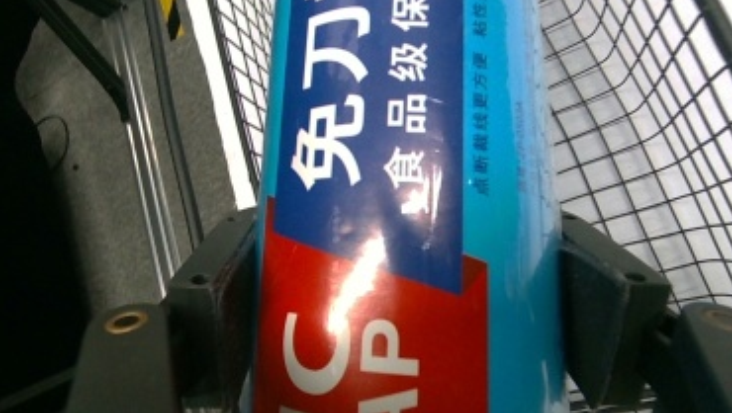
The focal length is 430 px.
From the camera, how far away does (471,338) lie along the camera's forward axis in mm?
63

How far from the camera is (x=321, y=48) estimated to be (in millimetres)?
72

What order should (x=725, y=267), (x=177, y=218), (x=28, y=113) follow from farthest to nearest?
(x=28, y=113) > (x=177, y=218) > (x=725, y=267)

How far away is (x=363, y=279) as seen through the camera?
0.064 meters

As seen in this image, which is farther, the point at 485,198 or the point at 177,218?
the point at 177,218

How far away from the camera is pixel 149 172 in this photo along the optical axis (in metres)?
1.156

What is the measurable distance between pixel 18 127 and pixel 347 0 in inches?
63.07

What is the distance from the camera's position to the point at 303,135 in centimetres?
7.1

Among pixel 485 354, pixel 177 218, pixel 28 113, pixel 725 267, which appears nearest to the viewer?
pixel 485 354

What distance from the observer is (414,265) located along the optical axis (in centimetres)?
6.4

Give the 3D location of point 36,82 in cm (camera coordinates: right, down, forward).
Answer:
(-108.2, -41.0, 135.9)

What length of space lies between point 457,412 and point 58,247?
151.5cm

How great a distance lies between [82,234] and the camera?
123.4 centimetres

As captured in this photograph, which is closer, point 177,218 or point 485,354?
point 485,354

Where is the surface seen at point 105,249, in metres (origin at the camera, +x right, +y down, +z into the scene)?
(-0.747, 0.125, 1.196)

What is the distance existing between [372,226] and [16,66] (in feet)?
5.503

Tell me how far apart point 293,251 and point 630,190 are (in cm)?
16.8

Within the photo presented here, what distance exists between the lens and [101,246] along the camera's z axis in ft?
3.949

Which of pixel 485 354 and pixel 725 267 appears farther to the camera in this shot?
pixel 725 267

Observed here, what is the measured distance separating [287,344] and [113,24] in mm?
1505

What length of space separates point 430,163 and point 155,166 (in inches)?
48.65

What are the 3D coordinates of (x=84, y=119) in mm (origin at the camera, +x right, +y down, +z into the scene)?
(-859, -266, 1268)

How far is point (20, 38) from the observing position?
1222 millimetres
